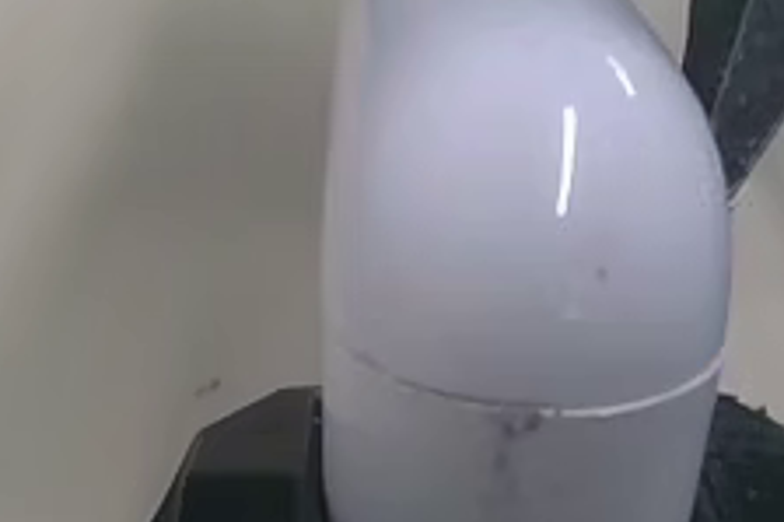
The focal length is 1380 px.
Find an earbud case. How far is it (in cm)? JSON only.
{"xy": [526, 390], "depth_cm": 6.3}
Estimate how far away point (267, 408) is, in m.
0.084
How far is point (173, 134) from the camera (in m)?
0.275
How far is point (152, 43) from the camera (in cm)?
30.5
